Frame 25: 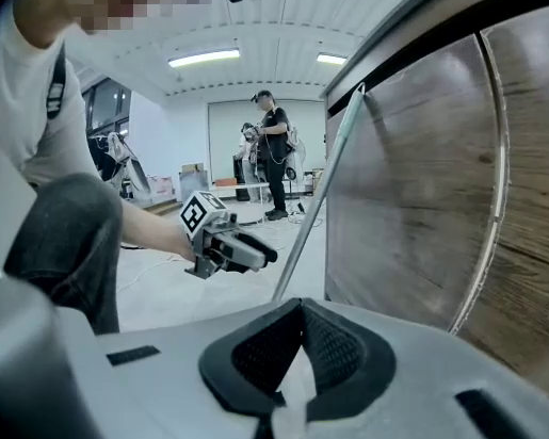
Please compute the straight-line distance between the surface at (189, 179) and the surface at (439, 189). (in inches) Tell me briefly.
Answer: Around 162.8 inches.
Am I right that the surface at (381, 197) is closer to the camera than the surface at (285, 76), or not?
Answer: Yes
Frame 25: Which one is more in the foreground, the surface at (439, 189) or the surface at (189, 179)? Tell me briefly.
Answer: The surface at (439, 189).
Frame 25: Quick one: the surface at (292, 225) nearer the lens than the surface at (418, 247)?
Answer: No
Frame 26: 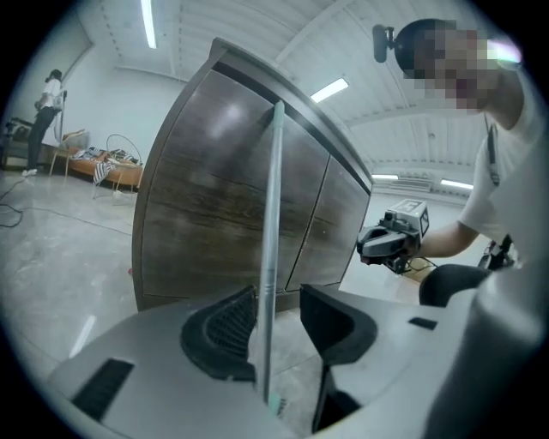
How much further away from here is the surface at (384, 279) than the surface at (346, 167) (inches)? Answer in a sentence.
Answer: The surface at (384, 279) is 40.1 inches farther back.
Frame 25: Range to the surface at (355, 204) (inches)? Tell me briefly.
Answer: About 11.9 inches from the camera.
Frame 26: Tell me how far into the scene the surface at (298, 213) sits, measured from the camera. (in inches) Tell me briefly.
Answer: About 13.4 inches.
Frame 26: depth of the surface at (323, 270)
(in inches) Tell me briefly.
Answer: Roughly 18.8 inches.
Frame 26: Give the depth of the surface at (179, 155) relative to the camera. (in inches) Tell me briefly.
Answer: Around 6.6 inches.
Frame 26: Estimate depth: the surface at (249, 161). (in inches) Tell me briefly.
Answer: About 9.3 inches.
